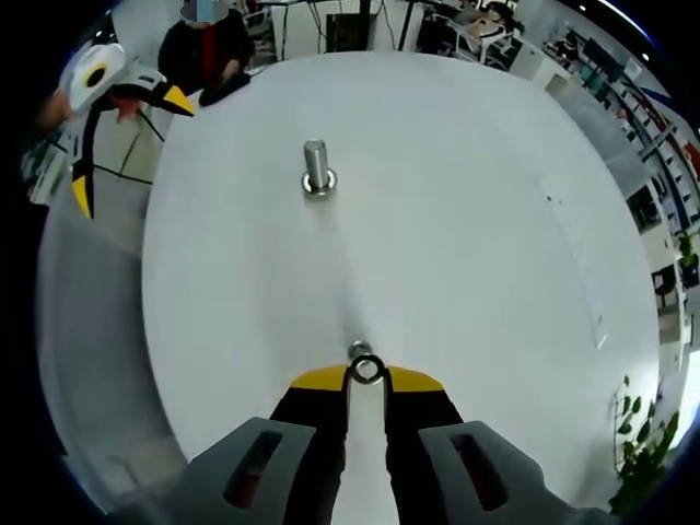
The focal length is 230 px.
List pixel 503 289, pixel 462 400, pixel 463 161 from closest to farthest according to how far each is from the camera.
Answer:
1. pixel 462 400
2. pixel 503 289
3. pixel 463 161

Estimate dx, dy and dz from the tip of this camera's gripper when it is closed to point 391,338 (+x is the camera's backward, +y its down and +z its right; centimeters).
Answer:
(-6.8, 0.0, 2.5)

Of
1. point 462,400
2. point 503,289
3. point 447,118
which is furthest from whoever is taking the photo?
point 447,118

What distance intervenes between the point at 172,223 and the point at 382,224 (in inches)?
9.90

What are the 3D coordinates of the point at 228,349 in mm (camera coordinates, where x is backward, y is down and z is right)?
(-180, 75, -119)

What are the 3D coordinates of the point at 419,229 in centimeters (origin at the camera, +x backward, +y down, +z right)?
(-22.7, -3.9, 6.2)

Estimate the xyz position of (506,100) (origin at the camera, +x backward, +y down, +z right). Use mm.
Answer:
(-357, -399, 355)

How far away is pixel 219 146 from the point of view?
25.1 cm

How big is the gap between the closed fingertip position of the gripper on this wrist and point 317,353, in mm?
73

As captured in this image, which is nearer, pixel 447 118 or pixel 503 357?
pixel 503 357

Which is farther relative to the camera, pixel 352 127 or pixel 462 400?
pixel 352 127

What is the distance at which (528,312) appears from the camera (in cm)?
20.8

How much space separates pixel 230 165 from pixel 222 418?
0.286m

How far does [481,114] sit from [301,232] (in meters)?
0.387

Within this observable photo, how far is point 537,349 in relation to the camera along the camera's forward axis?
195mm

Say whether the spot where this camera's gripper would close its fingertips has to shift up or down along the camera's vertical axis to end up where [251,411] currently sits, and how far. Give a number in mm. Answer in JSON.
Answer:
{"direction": "down", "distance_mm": 69}

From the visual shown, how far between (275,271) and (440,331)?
16.1 centimetres

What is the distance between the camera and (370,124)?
0.272m

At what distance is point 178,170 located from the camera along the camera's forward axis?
0.780 ft

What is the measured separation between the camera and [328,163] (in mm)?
246

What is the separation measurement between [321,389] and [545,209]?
36.9 centimetres

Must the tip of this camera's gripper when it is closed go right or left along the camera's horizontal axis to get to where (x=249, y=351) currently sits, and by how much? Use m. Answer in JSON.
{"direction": "left", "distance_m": 0.100}

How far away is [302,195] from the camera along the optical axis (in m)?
0.231

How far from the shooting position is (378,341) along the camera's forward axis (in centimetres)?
19.2

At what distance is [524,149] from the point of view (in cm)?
29.6

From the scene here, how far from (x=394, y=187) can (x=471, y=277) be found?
12.5cm

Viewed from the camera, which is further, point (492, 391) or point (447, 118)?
point (447, 118)
